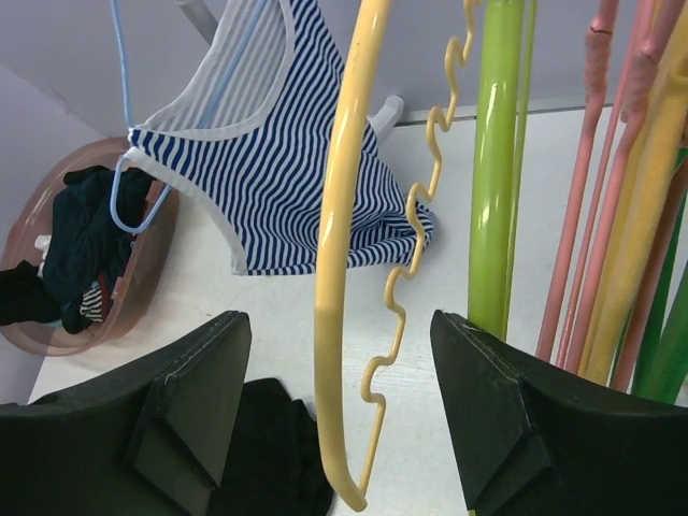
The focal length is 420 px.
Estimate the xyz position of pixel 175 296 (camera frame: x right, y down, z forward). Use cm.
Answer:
(-30.6, 7.3, 77.7)

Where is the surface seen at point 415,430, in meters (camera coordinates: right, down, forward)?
(0.094, 0.222, 0.539)

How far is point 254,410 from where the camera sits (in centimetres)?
57.0

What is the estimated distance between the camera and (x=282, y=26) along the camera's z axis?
1.475 ft

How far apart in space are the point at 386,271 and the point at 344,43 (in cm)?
33.5

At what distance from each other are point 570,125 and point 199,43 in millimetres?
580

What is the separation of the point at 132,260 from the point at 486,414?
0.734m

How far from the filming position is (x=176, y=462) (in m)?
0.089

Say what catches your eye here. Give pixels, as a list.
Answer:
- hanger (342, 270)

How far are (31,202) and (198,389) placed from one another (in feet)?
3.233

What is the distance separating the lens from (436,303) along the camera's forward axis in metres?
0.587

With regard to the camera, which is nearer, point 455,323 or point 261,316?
point 455,323

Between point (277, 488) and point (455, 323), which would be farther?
point (277, 488)

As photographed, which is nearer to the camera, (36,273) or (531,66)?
(531,66)

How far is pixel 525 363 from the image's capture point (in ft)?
0.296

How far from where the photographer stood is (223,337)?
0.120m

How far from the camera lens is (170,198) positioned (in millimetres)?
806

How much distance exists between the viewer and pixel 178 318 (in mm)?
755
